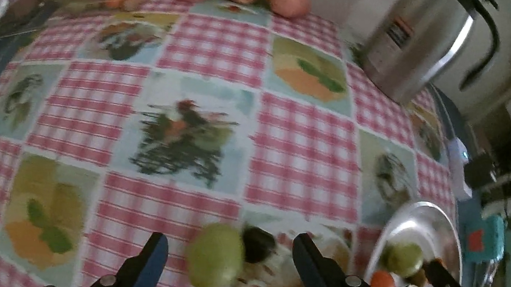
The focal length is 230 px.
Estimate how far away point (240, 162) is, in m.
0.20
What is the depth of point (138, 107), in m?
0.21
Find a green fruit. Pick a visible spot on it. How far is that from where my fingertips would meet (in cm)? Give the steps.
Where the fingertips would meet: pixel (227, 234), depth ≈ 13.1 cm
Green fruit: pixel (215, 256), depth ≈ 14.4 cm
Ahead = object depth - fingertip depth = 14.4 - 13.1 = 1.3 cm
Right of the fingertips ≈ -0.8 cm
Down from the fingertips ≈ 1.9 cm
Total distance = √(ahead² + right² + down²) = √(1.3² + (-0.8)² + 1.9²) = 2.4 cm
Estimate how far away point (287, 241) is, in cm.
18.8
